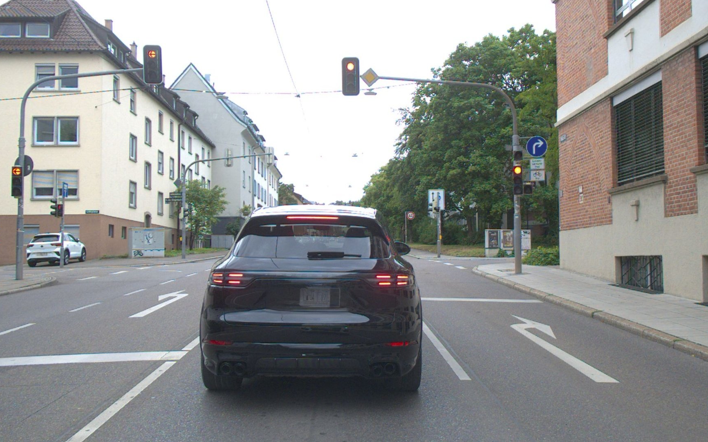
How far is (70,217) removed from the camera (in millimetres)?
36890

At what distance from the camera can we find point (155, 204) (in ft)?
155

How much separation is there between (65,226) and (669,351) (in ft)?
115

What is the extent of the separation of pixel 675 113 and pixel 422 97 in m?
32.4

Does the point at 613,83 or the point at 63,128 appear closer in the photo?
the point at 613,83

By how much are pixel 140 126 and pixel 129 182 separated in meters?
4.45

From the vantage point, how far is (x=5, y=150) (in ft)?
122

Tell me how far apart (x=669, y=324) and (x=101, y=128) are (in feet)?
112

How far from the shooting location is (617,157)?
16048mm

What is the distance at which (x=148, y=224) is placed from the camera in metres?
46.3

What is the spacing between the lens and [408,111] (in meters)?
54.7

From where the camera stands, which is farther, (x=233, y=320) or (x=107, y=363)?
(x=107, y=363)

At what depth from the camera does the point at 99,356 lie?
7.66 metres

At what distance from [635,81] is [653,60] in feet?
2.94

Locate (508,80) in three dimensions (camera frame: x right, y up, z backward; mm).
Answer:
(9963, 8648, -42366)

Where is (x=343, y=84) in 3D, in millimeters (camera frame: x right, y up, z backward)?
(-309, 3767, -19151)

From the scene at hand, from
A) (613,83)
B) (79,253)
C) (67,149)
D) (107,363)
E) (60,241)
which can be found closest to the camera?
(107,363)

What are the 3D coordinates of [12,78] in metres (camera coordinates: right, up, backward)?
(-19.17, 7.63, -37.29)

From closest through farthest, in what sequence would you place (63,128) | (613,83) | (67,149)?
(613,83)
(67,149)
(63,128)

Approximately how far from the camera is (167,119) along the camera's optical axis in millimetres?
51095

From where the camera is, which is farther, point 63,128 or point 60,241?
point 63,128

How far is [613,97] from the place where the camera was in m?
16.1

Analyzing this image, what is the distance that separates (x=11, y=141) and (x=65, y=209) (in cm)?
958
